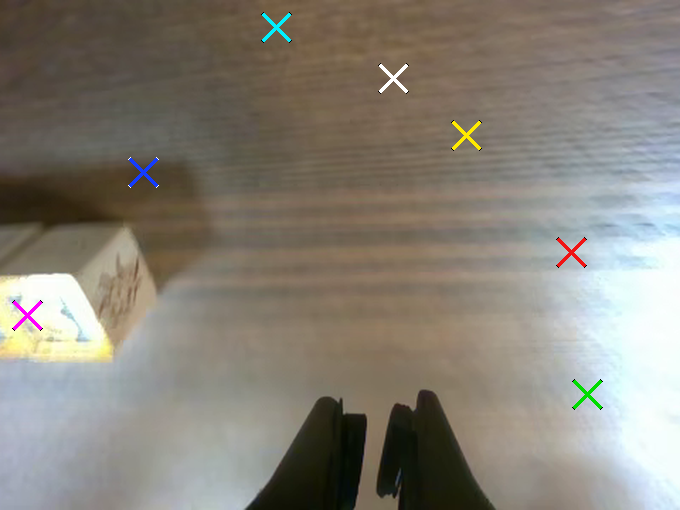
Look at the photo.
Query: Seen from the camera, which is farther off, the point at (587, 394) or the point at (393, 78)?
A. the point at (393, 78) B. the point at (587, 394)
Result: B.
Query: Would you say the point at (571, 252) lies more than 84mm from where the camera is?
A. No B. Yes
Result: B.
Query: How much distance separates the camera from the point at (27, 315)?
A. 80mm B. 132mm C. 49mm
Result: B.
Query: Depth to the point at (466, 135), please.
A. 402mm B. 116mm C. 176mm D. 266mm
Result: B.
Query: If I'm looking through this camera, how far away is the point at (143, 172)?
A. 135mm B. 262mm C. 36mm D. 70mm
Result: A.
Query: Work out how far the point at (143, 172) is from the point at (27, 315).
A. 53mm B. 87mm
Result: A.
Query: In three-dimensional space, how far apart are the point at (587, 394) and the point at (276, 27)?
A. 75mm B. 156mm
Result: B.
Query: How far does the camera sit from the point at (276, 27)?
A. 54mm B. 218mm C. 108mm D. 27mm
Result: C.
